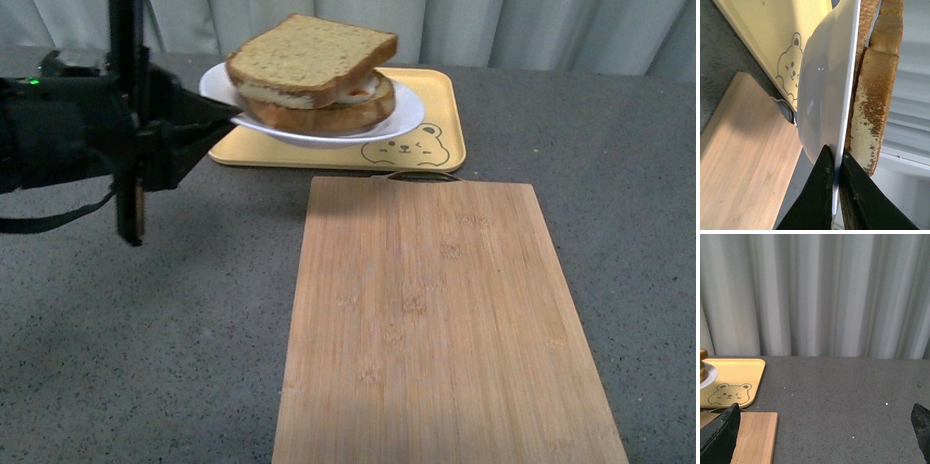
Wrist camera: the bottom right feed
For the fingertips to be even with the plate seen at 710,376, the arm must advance 284 millimeters.
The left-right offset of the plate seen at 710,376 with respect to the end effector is 204 millimeters left.
